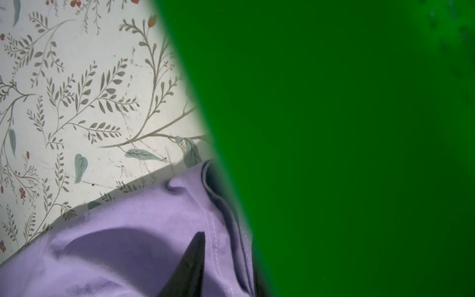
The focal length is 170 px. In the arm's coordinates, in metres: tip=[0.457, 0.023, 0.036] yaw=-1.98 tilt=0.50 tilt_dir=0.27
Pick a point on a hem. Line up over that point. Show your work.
Hem: at (213, 231)
Where the gripper would land: (237, 220)
Error right in the picture ≈ -0.017 m
Error up in the picture ≈ -0.009 m
Picture right, in the arm's axes = (cos(yaw), sin(yaw)) = (cos(-1.98), sin(-1.98)) = (-0.398, -0.917)
Picture up, in the arm's axes = (-sin(yaw), cos(yaw)) = (0.917, -0.398)
Move = error right × picture right + error up × picture up = -0.017 × (-0.398, -0.917) + (-0.009) × (0.917, -0.398) = (-0.001, 0.019) m
Target = tip + move = (0.457, 0.023) + (-0.001, 0.019) = (0.456, 0.042) m
Length of the move = √((-0.001)² + 0.019²) = 0.019 m
Lined up before the move (within 0.02 m)? 0.019 < 0.02, so yes
